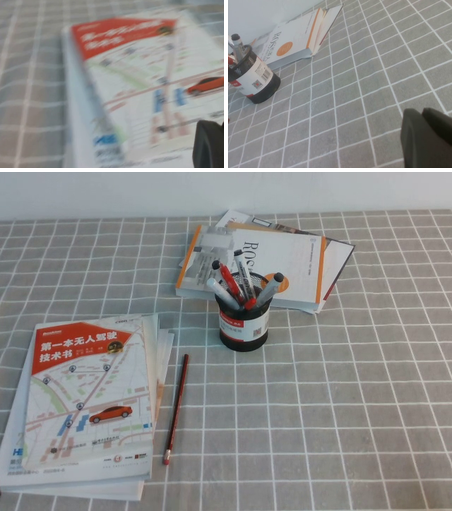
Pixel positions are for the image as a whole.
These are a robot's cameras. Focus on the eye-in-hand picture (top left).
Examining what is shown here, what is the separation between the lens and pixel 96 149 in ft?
0.860

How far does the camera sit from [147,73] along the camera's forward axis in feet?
1.049

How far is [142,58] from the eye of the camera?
1.130ft

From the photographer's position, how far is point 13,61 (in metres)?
0.402

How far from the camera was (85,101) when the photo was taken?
1.022ft

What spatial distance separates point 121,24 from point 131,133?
0.207 m

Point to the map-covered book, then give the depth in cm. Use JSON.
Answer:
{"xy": [151, 84], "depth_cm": 30.6}

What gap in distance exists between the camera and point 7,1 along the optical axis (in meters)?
0.561

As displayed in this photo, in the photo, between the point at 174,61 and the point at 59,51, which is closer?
the point at 174,61

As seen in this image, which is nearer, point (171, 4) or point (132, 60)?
point (132, 60)

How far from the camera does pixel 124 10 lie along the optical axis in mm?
508

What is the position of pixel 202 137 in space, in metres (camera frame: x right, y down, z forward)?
(0.035, 0.021, 0.105)

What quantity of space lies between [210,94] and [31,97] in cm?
21.0

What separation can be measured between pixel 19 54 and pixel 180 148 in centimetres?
28.2

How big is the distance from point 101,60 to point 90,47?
0.035m

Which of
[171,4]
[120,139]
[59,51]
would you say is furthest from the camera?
[171,4]

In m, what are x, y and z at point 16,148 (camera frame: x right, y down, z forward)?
(-0.098, 0.066, 0.284)

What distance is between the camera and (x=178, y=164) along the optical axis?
0.246 metres
